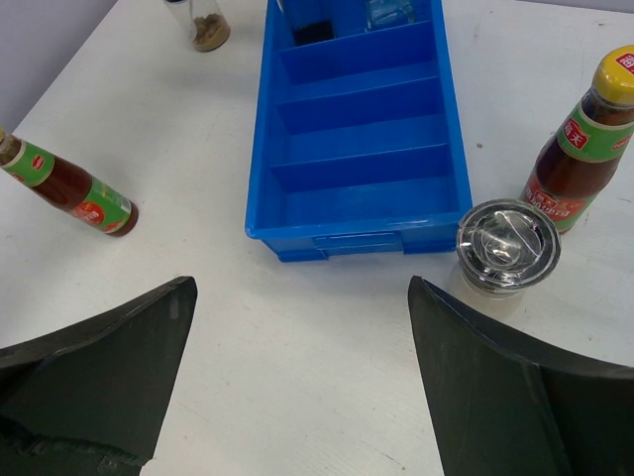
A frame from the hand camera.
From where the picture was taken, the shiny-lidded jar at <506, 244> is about 9.7 inches away.
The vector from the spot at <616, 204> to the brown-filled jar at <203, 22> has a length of 22.3 inches.
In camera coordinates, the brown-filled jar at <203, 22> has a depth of 22.0 inches.
